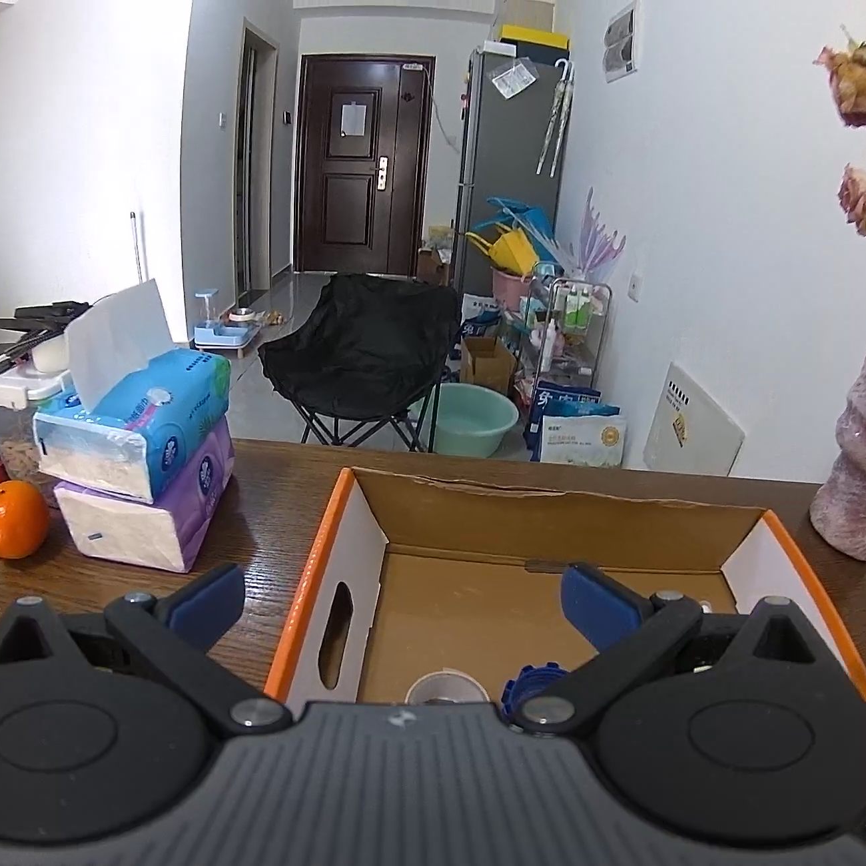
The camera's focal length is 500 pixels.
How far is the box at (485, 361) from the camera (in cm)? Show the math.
True size ≈ 23.7 cm
Edges: (462, 354), (514, 371)
Apparent size = √((514 − 462)² + (371 − 354)²) = 55 px
Depth = focal length × true size / apparent size = 500 × 23.7 / 55 = 215.5 cm
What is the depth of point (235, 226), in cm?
300.6
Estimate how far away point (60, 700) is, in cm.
5.1
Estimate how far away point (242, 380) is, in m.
2.373
